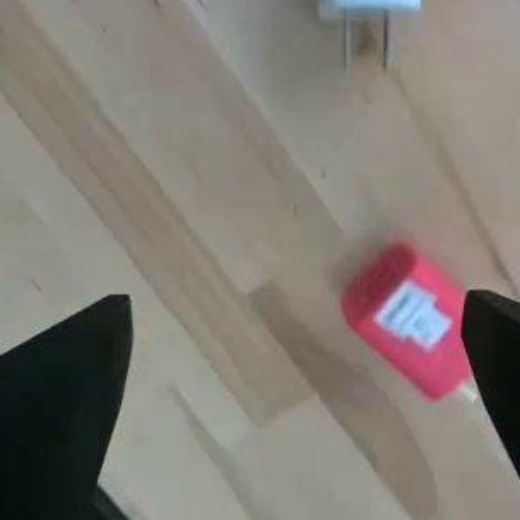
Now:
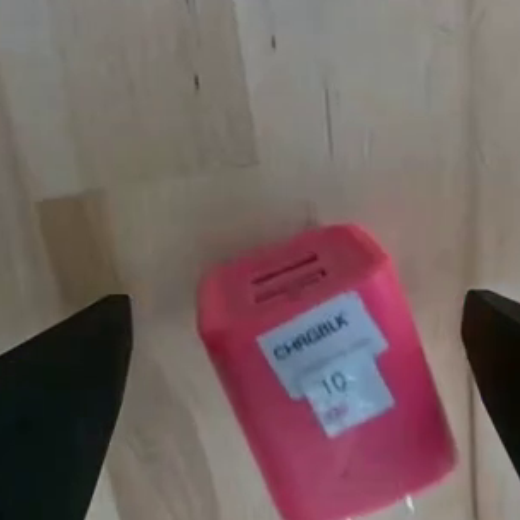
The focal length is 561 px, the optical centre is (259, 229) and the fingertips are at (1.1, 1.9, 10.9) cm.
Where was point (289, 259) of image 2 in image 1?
[376, 273]
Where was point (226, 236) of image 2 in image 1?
[342, 272]
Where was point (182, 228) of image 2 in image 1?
[319, 278]
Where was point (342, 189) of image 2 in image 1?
[391, 222]
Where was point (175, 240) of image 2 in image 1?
[318, 286]
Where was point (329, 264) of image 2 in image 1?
[395, 269]
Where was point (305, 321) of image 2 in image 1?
[392, 301]
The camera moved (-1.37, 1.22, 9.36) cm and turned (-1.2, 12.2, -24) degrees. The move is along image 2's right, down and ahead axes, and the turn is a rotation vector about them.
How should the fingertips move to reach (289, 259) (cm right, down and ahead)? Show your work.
Match in image 1: (376, 273)
Lens distortion: small
With the camera's turn undone = (376, 273) rotated by (1.2, -12.2, 24) degrees = (233, 279)
Shift in x = 233 - 289 = -56 px
Pixels from centre = 233 - 259 = -26 px
Depth = (focal length * move right - pixels from centre * move ahead) / shift = (561 * (-1.37) - (-26) * 9.36) / (-56) = (-768.57 - (-243.36)) / (-56) = -525.21 / (-56) = 9.4 cm
Right of the camera = (x - centre x) * depth / focal length = (289 - 259) * 9.4 / 561 = 0.5 cm
Down from the camera = (y - centre y) * depth / focal length = (259 - 229) * 9.4 / 561 = 0.5 cm
Offset = (right, down, depth) - fingertips = (0.5, 0.5, 9.4) - (1.1, 1.9, 10.9) = (-0.6, -1.4, -1.5) cm
Between the fingers? no
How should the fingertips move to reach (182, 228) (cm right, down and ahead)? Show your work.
Match in image 1: (319, 278)
Lens distortion: small
With the camera's turn undone = (319, 278) rotated by (1.2, -12.2, 24) degrees = (180, 262)
Shift in y = 262 - 228 = 34 px
Pixels from centre = 262 - 229 = 33 px
Depth = (focal length * move down - pixels from centre * move ahead) / shift = (561 * 1.22 - 33 * 9.36) / 34 = (684.42 - 308.88) / 34 = 375.54 / 34 = 11.0 cm
Right of the camera = (x - centre x) * depth / focal length = (182 - 259) * 11.0 / 561 = -1.5 cm
Down from the camera = (y - centre y) * depth / focal length = (228 - 229) * 11.0 / 561 = 0.0 cm
Offset = (right, down, depth) - fingertips = (-1.5, 0.0, 11.0) - (1.1, 1.9, 10.9) = (-2.6, -1.9, 0.1) cm
Between the fingers? maybe
